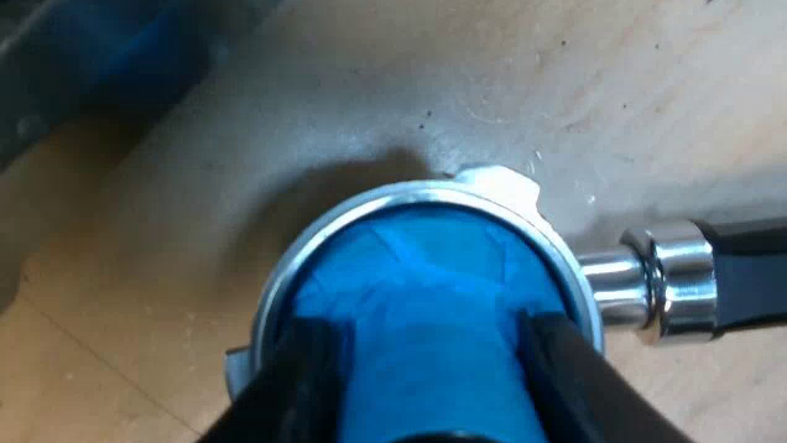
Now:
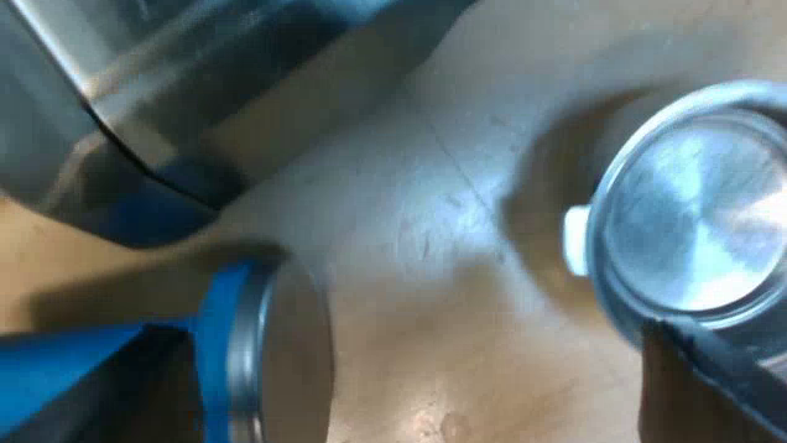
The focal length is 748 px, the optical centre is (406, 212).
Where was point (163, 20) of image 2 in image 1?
out of view
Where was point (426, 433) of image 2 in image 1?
out of view
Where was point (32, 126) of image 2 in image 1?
out of view
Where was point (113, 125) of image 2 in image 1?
out of view
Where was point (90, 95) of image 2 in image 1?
out of view
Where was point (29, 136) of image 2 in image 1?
out of view
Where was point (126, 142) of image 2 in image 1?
out of view
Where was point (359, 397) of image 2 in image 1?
out of view
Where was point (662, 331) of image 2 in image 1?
on the gripper
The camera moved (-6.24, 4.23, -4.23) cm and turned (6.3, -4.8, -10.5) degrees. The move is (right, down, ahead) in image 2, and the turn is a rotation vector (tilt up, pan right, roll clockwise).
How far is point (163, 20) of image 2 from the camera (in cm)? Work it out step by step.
Same point in image 1: out of view, so can't triangulate
Depth by eye ≈ 11.8 cm
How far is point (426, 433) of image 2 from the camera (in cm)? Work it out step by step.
Same point in image 1: out of view, so can't triangulate
Depth by eye ≈ 18.6 cm
